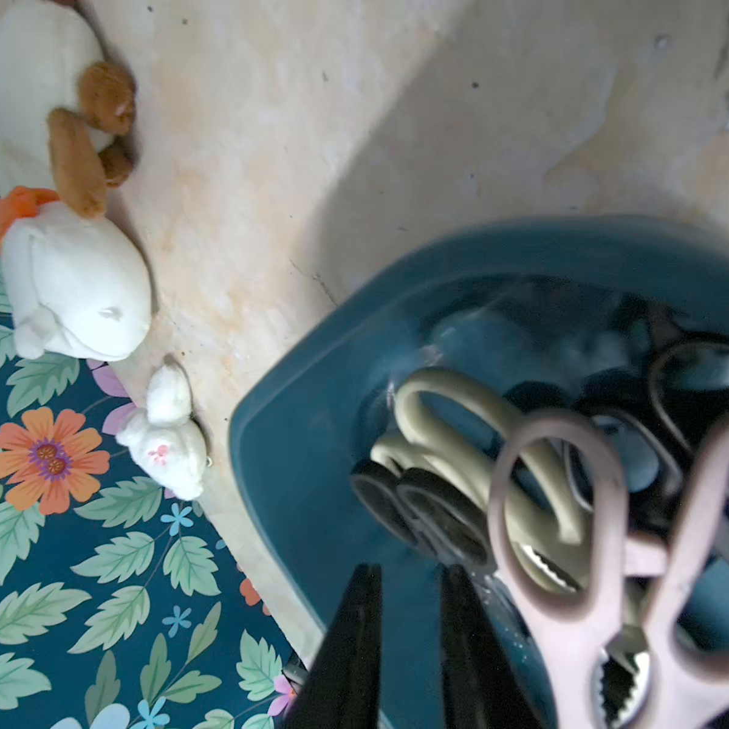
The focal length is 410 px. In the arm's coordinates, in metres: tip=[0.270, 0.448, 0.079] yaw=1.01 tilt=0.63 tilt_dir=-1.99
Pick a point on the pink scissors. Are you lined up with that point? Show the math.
Pink scissors: pixel (698, 684)
Where the gripper would land if lowered straight down: (467, 490)
Gap right in the picture ≈ 0.060 m
Gap up in the picture ≈ -0.005 m
Picture right, in the arm's axes = (cos(yaw), sin(yaw)) = (cos(1.01), sin(1.01)) = (0.532, 0.847)
Picture up, in the arm's axes = (-sin(yaw), cos(yaw)) = (-0.847, 0.532)
Move = gap right × picture right + gap up × picture up = 0.060 × (0.532, 0.847) + (-0.005) × (-0.847, 0.532) = (0.036, 0.048) m
Target = tip + move = (0.270, 0.448) + (0.036, 0.048) = (0.306, 0.496) m
Length of the move = √(0.036² + 0.048²) = 0.060 m
Lined up (within 0.02 m)? 0.060 ≥ 0.02, so no
